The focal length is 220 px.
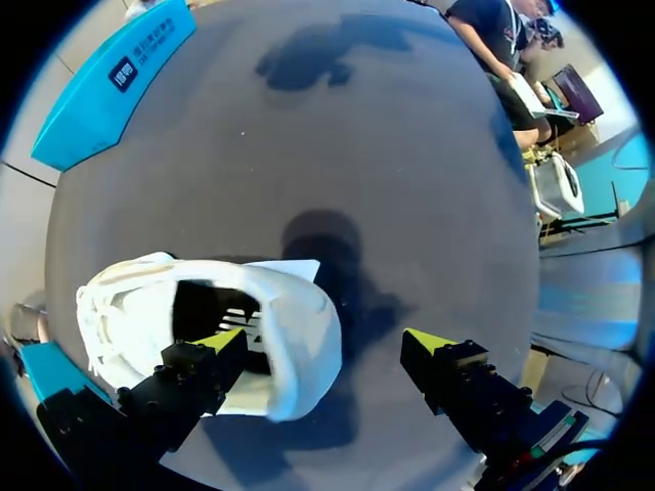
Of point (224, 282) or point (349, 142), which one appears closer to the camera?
point (224, 282)

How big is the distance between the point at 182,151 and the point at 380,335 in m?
0.284

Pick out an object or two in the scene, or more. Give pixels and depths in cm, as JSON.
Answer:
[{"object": "white shoe", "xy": [298, 349], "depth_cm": 7.2}]

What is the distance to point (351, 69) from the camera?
21.1cm

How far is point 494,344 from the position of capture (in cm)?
18.2

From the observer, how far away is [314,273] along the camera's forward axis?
0.165 m

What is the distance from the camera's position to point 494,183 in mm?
203

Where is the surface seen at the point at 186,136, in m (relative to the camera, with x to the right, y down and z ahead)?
(-0.164, -0.135, 0.191)

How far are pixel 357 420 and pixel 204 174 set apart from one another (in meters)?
0.297

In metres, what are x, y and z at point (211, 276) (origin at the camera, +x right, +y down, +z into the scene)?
(-0.057, 0.013, 0.096)

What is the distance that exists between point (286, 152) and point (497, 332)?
1.022ft

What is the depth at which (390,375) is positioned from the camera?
0.175 meters

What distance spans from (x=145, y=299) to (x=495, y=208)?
13.03 inches

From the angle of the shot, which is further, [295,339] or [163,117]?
[163,117]

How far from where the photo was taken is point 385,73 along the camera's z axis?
21.3 cm

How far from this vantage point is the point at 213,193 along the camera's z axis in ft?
0.608

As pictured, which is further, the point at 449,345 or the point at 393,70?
the point at 393,70

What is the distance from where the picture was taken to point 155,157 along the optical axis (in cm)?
18.7
